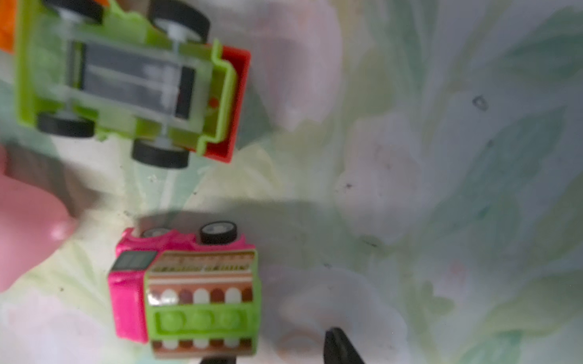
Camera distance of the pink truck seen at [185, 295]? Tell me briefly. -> About 6.9 cm from the camera.
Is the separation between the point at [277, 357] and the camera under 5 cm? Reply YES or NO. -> NO
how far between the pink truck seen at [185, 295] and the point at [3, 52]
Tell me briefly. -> Estimated: 9.3 cm.
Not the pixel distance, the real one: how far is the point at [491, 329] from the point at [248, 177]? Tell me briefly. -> They're about 11.6 cm apart.
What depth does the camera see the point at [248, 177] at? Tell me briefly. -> That's 9.4 cm.
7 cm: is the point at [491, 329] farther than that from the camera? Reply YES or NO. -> YES
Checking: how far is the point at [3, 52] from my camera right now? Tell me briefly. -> Around 8.0 cm.
